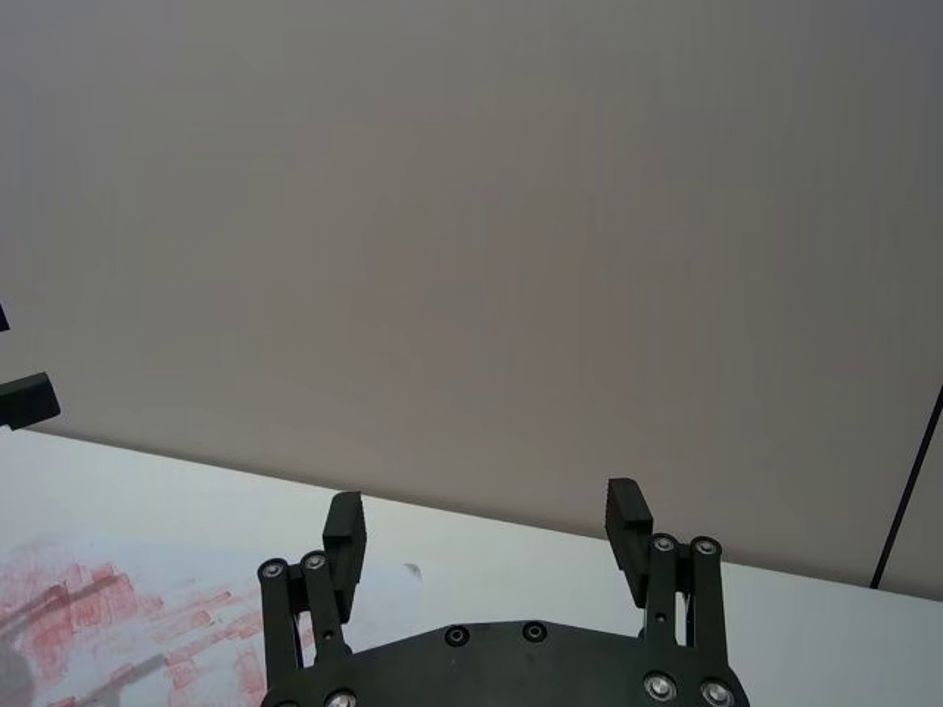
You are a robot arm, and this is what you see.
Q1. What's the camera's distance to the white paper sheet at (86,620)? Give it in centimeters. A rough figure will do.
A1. 36 cm

